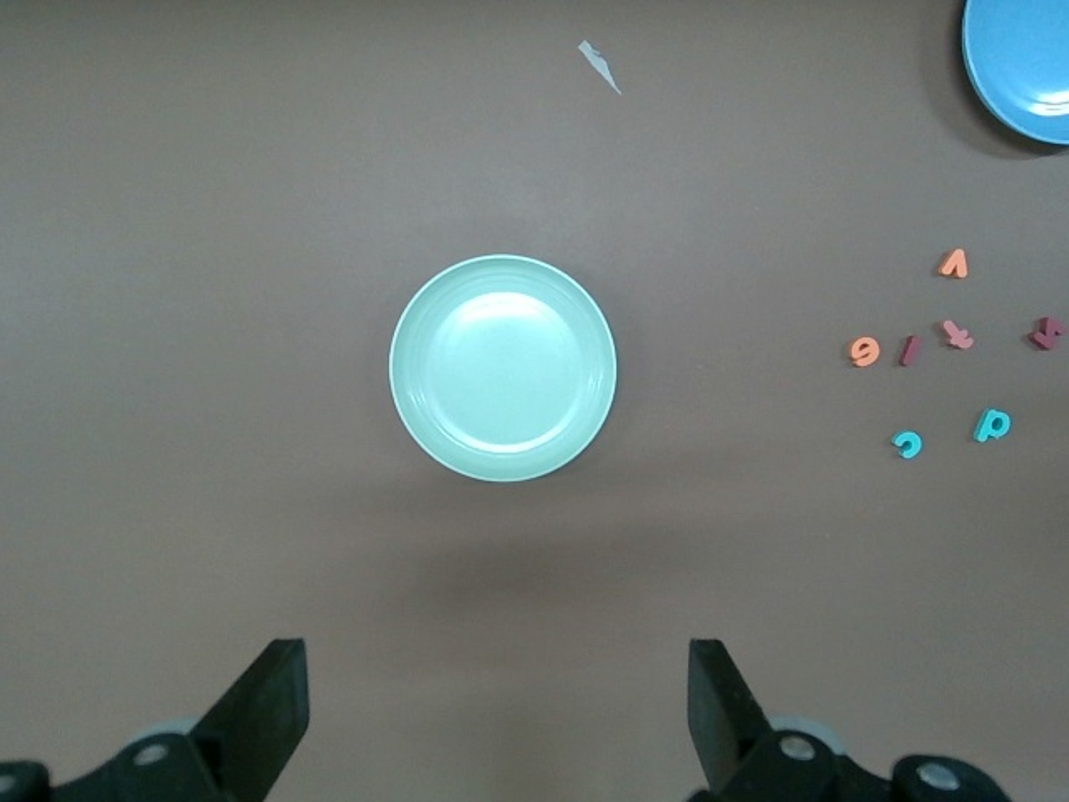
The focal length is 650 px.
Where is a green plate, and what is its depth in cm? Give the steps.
Location: (503, 355)
Edges: (390, 368), (615, 368)
Size in pixels = 615 - 390 = 225 px
Real size: about 19.6 cm
Distance = focal length * real size / size in pixels = 650 * 19.6 / 225 = 56.6 cm
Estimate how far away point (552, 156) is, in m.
0.564
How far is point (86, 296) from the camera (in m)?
0.573
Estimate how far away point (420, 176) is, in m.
0.564
